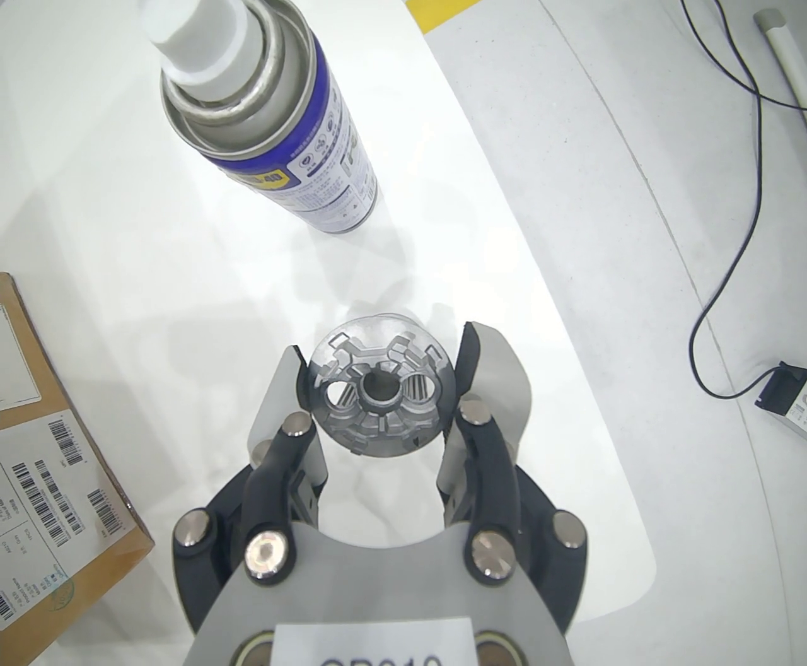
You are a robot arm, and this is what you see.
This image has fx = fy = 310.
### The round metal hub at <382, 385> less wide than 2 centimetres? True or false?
false

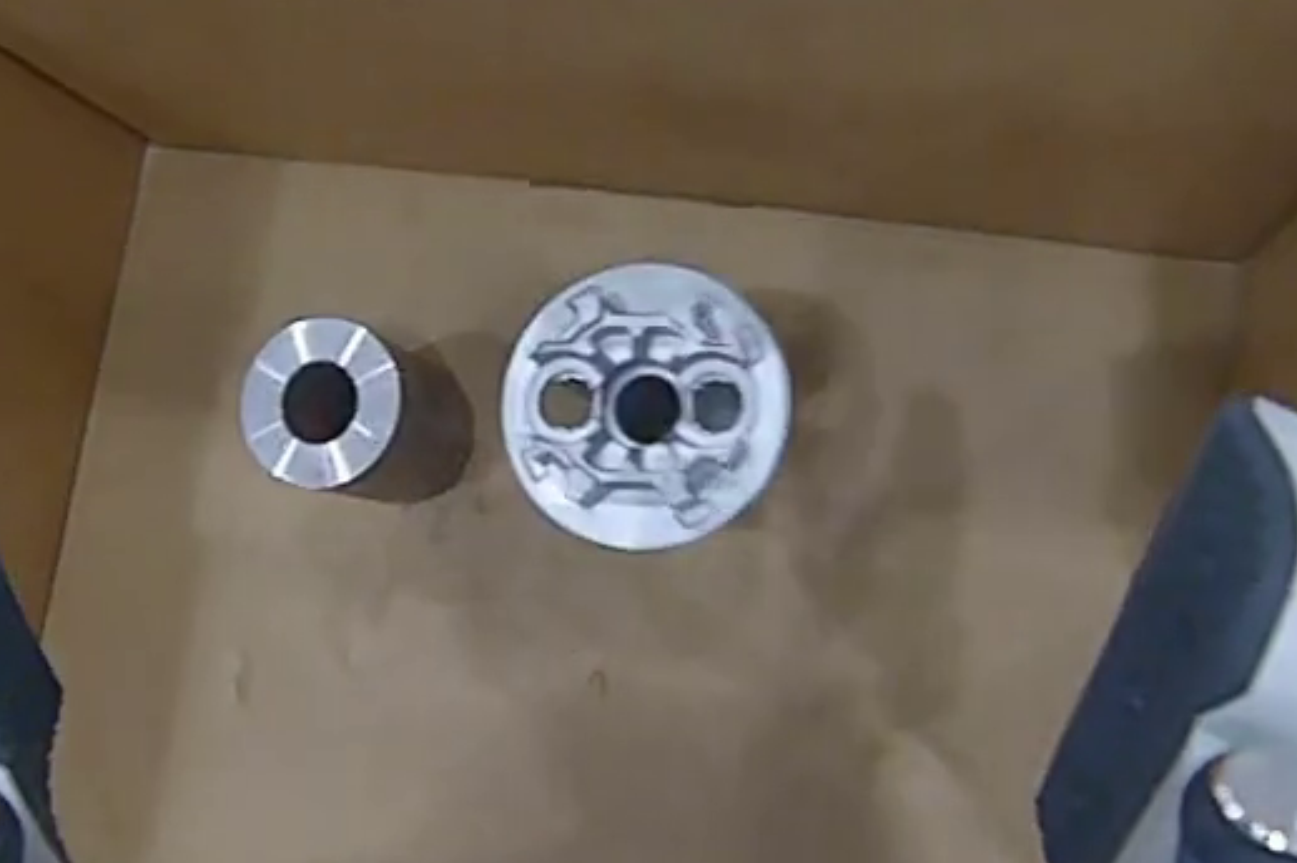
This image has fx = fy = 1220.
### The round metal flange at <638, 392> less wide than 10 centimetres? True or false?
true

